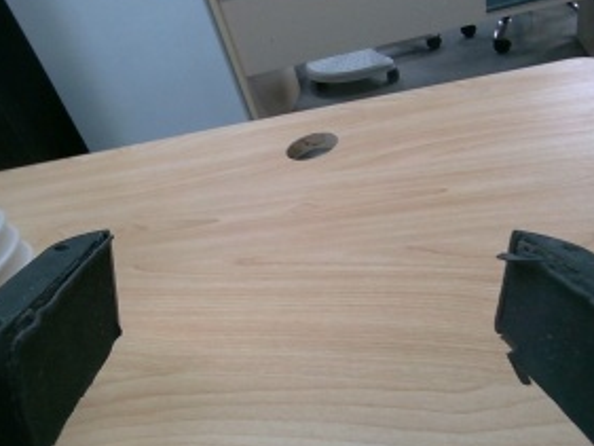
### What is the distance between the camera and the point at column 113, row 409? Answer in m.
About 0.246 m.

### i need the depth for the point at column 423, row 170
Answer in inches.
13.6 in, roughly.

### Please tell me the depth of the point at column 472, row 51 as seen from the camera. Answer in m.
Roughly 1.930 m.

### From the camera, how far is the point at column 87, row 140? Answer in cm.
Looks like 188.3 cm.

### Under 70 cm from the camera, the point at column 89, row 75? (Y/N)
N

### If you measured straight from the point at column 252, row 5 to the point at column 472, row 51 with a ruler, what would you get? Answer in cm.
Roughly 98.7 cm.

